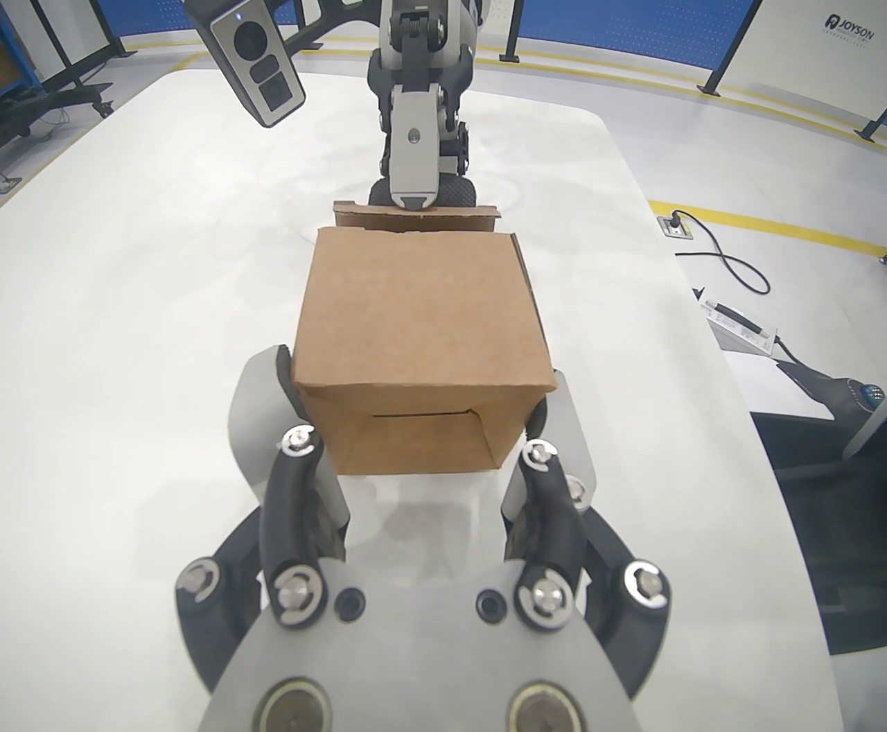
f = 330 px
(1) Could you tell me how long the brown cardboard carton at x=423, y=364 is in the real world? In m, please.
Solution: 0.120m
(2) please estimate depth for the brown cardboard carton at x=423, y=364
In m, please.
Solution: 0.099m
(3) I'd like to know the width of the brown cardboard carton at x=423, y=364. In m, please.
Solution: 0.079m
